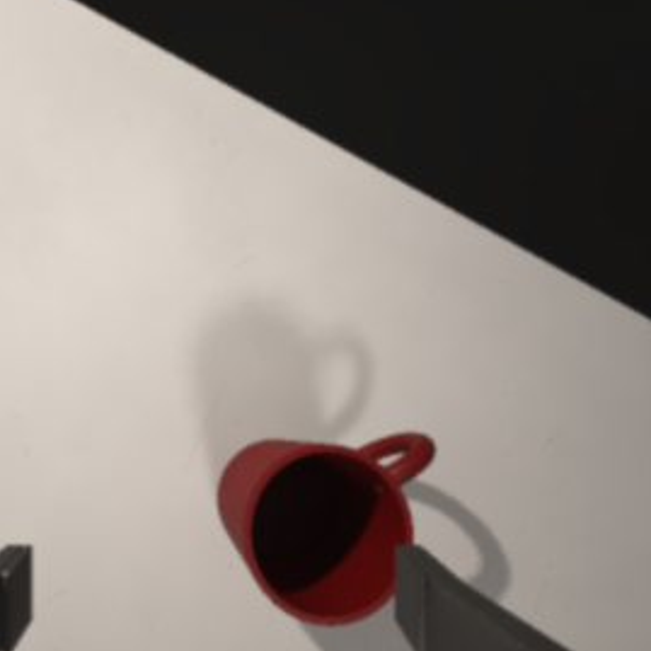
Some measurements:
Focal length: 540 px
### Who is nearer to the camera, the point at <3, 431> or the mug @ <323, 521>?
The point at <3, 431>

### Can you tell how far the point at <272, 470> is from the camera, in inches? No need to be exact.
8 in

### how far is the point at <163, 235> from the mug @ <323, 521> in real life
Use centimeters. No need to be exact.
19 cm

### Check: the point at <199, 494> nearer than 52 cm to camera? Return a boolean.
True

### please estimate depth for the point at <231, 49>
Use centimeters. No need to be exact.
122 cm

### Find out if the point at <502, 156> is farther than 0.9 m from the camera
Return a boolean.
True

